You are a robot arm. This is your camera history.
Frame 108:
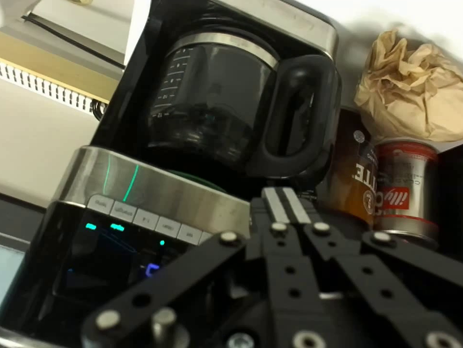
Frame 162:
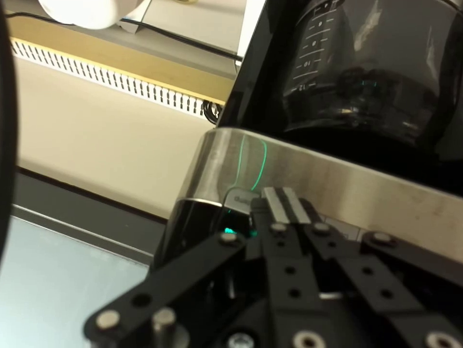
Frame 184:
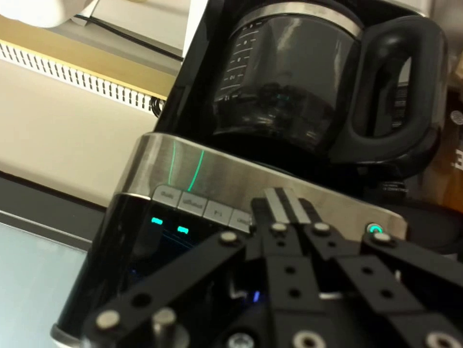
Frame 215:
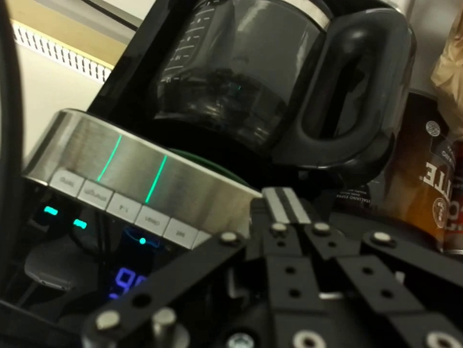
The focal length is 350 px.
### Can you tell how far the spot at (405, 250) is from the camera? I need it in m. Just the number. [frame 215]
0.119

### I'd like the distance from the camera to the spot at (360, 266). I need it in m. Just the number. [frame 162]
0.102

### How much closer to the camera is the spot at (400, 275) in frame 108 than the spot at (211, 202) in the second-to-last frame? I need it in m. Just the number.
0.095

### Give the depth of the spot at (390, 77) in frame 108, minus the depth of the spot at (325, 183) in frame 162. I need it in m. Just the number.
0.186

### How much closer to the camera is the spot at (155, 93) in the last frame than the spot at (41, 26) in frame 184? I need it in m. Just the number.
0.115

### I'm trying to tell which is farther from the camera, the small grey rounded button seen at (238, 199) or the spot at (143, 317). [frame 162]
small grey rounded button seen at (238, 199)

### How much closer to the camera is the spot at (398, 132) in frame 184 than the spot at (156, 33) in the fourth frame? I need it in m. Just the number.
0.052

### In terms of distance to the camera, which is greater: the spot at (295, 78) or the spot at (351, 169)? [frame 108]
spot at (351, 169)

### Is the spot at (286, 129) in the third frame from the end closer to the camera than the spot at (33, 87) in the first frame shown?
yes

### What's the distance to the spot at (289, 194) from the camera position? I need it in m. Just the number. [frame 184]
0.168

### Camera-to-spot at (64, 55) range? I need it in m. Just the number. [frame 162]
0.635

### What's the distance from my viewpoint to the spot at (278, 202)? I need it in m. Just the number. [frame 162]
0.157

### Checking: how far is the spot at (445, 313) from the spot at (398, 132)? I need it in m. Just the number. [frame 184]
0.157

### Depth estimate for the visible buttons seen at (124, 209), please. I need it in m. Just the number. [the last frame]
0.179

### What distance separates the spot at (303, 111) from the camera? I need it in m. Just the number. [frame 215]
0.240

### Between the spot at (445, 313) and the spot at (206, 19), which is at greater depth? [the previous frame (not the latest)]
spot at (206, 19)

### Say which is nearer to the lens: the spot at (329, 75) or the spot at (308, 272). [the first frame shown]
spot at (308, 272)

